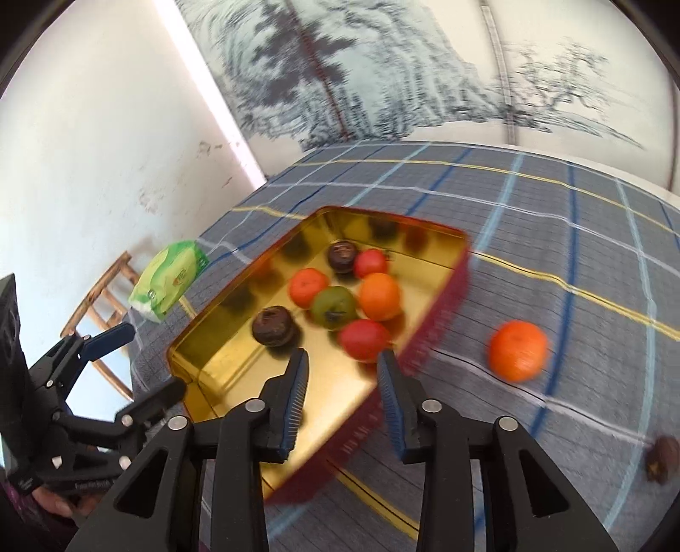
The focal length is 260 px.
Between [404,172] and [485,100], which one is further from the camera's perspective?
[485,100]

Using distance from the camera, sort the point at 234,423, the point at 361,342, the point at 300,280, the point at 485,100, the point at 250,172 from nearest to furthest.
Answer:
the point at 234,423 < the point at 361,342 < the point at 300,280 < the point at 485,100 < the point at 250,172

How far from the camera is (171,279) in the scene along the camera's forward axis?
0.328 meters

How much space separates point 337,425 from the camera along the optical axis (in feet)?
0.379

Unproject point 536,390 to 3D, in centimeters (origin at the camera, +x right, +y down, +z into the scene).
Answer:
(13.1, 6.9, 12.8)

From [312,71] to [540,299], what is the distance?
0.814 meters

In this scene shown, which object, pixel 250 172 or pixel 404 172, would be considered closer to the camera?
pixel 404 172

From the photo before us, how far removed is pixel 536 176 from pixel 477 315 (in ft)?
0.966

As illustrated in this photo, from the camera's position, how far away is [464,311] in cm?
19.4

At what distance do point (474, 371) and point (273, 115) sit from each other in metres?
0.982

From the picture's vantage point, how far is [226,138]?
948 mm

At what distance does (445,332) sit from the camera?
18.8 centimetres

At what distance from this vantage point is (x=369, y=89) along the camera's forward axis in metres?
0.569

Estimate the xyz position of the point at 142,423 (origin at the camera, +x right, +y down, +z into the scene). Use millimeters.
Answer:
(-112, 76, 100)

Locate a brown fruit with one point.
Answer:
(663, 459)

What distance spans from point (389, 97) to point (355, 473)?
77.7 centimetres

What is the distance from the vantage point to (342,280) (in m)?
0.267

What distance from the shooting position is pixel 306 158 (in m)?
0.673

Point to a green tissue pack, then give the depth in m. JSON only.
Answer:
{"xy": [170, 285], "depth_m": 0.326}
